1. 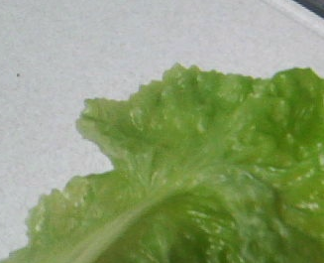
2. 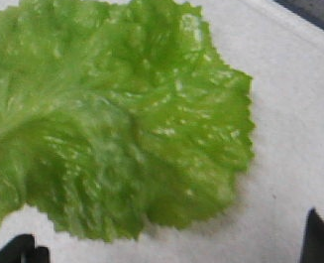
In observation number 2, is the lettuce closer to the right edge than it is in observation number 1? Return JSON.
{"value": "no"}
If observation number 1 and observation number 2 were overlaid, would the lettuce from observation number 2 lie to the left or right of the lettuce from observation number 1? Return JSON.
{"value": "left"}
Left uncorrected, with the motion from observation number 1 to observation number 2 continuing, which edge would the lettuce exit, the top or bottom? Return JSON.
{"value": "top"}
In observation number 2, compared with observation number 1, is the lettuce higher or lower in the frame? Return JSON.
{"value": "higher"}
